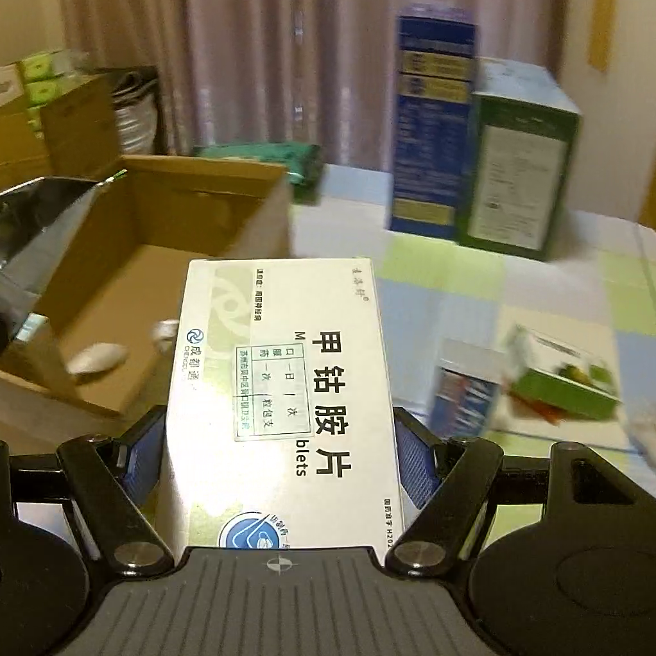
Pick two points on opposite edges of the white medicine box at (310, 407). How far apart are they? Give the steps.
Physical span ≈ 6.3 cm
Edge pixels: (168, 404), (391, 410)
Apparent span = √((391 − 168)² + (410 − 404)²) = 223 px
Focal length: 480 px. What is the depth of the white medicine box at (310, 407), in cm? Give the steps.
Distance from the camera = focal length × physical span ÷ apparent span = 480 × 6.3 ÷ 223 = 13.6 cm
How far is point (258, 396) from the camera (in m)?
0.133
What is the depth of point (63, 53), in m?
1.212
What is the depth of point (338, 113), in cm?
147.2
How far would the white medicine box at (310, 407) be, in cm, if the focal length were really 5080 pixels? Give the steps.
Distance from the camera = focal length × physical span ÷ apparent span = 5080 × 6.3 ÷ 223 = 143.5 cm
